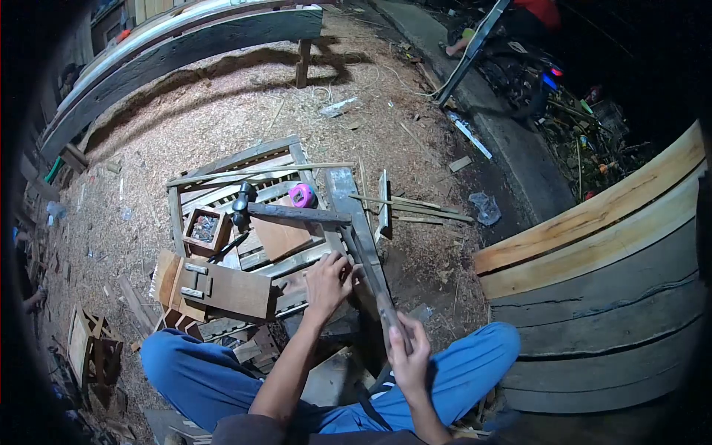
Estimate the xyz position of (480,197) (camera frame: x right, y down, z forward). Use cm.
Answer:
(69.6, -19.1, 124.6)

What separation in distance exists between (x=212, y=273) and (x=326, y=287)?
24.9 centimetres

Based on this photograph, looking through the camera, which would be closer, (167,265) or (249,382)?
(249,382)

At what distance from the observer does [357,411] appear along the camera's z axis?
39.9 cm

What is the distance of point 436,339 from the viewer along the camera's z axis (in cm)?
88.9

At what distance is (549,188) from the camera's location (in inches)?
56.21

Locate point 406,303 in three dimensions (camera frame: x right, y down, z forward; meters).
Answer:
(0.177, 0.320, 0.933)

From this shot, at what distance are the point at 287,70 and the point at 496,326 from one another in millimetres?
1605

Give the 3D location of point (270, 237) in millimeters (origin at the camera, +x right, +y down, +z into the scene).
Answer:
(-215, 20, 493)

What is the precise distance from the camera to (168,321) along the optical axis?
52.8 cm

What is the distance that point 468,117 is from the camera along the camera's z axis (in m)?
1.59

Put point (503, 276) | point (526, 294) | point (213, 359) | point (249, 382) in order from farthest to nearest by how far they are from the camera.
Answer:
point (503, 276), point (526, 294), point (249, 382), point (213, 359)

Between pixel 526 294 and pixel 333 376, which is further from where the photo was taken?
pixel 526 294

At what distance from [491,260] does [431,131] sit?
846 mm

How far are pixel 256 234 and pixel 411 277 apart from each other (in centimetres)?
68.0

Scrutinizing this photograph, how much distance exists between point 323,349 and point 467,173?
1231mm

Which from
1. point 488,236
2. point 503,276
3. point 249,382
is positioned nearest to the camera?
point 249,382

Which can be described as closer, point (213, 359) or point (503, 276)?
point (213, 359)

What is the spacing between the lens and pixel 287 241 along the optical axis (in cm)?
49.5

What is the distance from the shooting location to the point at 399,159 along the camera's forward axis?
1.14 m

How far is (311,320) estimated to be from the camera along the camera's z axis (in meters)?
0.40

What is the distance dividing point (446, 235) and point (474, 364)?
74.8 cm

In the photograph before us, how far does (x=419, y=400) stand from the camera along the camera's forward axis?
0.28 m
